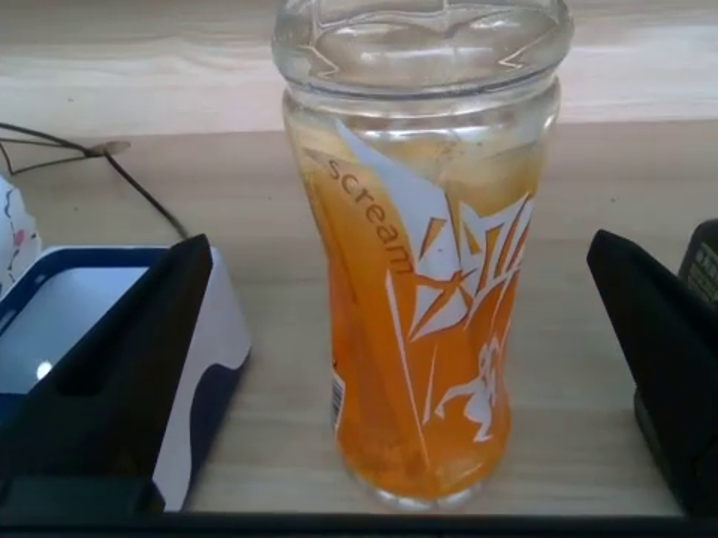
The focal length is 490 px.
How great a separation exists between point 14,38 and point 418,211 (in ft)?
1.94

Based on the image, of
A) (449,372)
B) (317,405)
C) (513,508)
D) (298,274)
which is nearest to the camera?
(449,372)

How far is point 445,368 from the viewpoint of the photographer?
14.1cm

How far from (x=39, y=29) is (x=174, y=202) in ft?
0.88

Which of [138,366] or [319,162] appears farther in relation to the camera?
[319,162]

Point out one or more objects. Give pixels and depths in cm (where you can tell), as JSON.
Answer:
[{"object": "orange drink bottle", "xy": [424, 329], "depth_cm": 13.1}, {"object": "white scanner box", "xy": [56, 351]}]

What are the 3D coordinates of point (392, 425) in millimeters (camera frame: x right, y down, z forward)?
(11, 51, 158)

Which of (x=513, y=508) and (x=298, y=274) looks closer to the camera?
(x=513, y=508)

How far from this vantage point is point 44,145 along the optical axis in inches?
22.13

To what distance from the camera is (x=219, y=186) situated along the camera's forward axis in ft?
1.39

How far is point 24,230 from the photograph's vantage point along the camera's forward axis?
12.05 inches

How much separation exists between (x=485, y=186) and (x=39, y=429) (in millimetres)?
93

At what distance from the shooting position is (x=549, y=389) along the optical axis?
224 millimetres

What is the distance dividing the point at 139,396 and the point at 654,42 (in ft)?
1.58

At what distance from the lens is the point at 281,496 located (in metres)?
0.20

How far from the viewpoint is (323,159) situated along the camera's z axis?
4.33 inches

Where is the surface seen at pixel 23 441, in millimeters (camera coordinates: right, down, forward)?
(-46, 24, 68)

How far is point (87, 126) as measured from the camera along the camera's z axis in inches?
22.04
